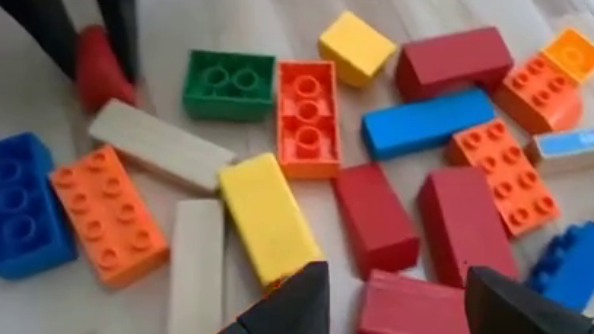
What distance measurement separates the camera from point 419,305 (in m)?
0.20

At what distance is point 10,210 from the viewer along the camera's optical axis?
0.23m

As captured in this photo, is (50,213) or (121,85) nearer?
(50,213)

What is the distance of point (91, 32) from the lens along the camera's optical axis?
0.27m

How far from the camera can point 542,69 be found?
0.27 m

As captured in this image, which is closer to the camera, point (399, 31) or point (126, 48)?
point (126, 48)

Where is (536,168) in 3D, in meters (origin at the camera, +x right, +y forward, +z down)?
(0.132, 0.247, 0.000)

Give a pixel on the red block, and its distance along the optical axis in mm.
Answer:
(104, 66), 263 mm

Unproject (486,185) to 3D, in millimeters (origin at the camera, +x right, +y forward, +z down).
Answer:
(95, 227, 9)

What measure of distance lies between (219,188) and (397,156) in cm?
10.0

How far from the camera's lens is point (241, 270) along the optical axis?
23.8 cm

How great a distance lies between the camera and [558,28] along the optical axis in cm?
31.1

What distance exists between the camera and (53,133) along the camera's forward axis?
276 mm

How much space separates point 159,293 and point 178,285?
0.02 m

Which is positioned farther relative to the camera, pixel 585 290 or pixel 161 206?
pixel 161 206

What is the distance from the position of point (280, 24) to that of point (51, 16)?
0.410 ft

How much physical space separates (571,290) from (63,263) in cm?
24.2

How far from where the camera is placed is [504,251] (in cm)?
21.1
